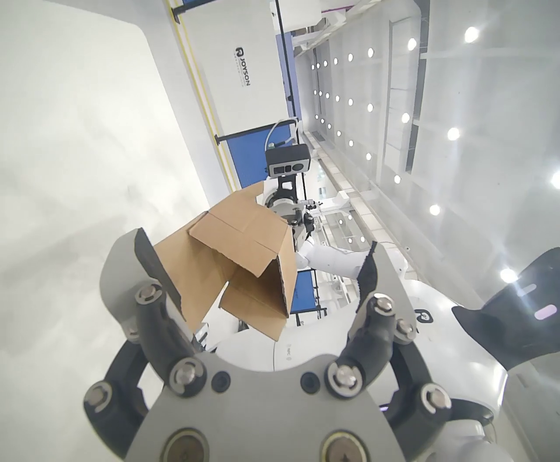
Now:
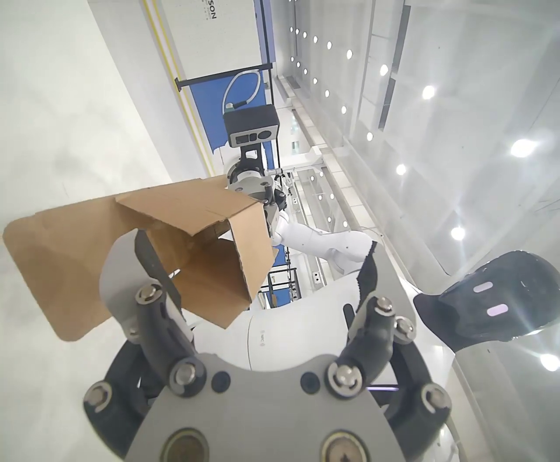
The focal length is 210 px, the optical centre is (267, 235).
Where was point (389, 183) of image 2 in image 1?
[423, 223]
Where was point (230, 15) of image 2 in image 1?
[262, 82]
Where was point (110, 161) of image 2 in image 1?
[163, 176]
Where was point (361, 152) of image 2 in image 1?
[389, 194]
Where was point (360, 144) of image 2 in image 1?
[388, 187]
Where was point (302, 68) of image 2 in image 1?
[326, 123]
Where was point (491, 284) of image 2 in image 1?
[534, 286]
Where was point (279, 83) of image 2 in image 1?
[305, 138]
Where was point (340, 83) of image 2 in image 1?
[363, 133]
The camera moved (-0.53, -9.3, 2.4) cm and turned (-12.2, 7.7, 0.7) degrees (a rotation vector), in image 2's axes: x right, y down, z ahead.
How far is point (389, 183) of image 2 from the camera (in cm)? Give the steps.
Same point in image 1: (423, 223)
Lens distortion: small
Without the rotation = (423, 223) rotated by (12.2, -7.7, -0.7) degrees = (387, 178)
Parallax in y = 178 - 183 = -5 px, too small to triangulate
Depth by eye ≈ 502.8 cm
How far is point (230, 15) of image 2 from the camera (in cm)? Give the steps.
Same point in image 1: (262, 82)
Lens distortion: too large to triangulate
Depth by eye ≈ 206.7 cm
